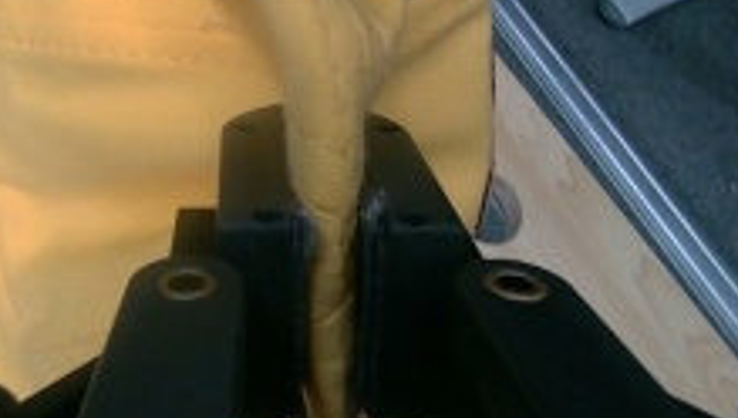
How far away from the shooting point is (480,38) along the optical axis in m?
0.15

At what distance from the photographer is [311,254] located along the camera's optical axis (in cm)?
8.7

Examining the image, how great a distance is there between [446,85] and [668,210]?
4.218ft

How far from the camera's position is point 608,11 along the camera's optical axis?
1434 millimetres

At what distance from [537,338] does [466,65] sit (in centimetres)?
9.1

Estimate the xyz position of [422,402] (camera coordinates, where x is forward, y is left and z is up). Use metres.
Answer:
(0.086, -0.005, -0.021)

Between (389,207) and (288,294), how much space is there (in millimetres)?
15

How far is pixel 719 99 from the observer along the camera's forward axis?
4.831ft

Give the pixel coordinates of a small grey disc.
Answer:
(497, 217)

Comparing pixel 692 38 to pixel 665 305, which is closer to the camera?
pixel 665 305

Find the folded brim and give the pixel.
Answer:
(328, 224)

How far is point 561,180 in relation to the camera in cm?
51.3

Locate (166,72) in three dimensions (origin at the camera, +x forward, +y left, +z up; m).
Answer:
(0.127, 0.036, 0.024)

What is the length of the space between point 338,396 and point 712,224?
54.82 inches

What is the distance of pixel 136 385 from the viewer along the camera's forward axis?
2.27 inches

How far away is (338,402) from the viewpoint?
3.60 inches

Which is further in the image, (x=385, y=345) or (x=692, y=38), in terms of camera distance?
(x=692, y=38)

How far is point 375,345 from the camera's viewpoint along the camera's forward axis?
0.08 metres

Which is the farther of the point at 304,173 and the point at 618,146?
the point at 618,146
